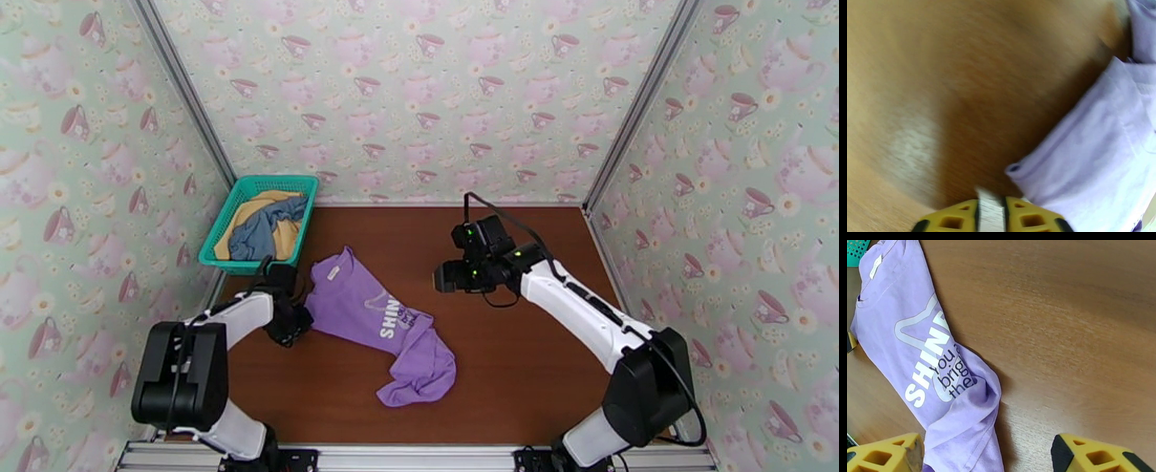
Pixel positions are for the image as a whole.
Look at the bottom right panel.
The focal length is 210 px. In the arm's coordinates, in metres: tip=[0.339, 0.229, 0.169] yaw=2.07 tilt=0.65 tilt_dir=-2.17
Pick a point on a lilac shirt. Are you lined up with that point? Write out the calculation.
Lilac shirt: at (925, 356)
Where the gripper would land, going straight down: (1040, 389)
Error right in the image: about -0.155 m
Error up in the image: about 0.041 m
Image right, in the arm's axes = (cos(yaw), sin(yaw)) = (cos(2.07), sin(2.07)) = (-0.479, 0.878)
Image up, in the arm's axes = (-sin(yaw), cos(yaw)) = (-0.878, -0.479)
Move = error right * image right + error up * image up = -0.155 * (-0.479, 0.878) + 0.041 * (-0.878, -0.479) = (0.038, -0.156) m
Target = tip + move = (0.339, 0.229) + (0.038, -0.156) = (0.377, 0.073) m
Length of the move = sqrt(0.038^2 + (-0.156)^2) = 0.161 m
Lined up (within 0.02 m)? 0.161 >= 0.02, so no
